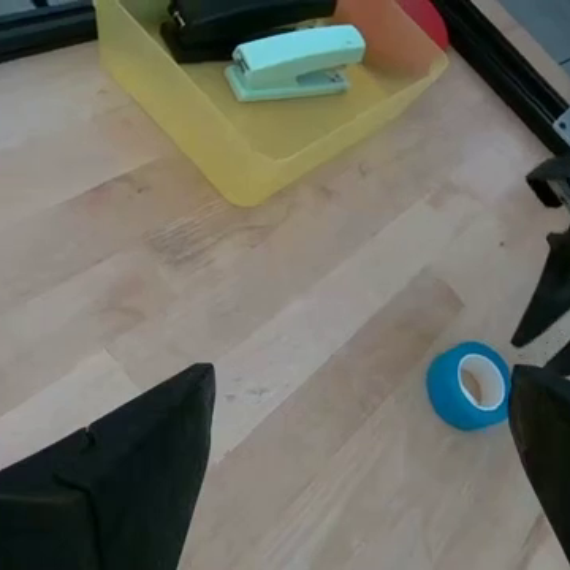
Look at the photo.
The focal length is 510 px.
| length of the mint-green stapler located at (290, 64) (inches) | 4.8 |
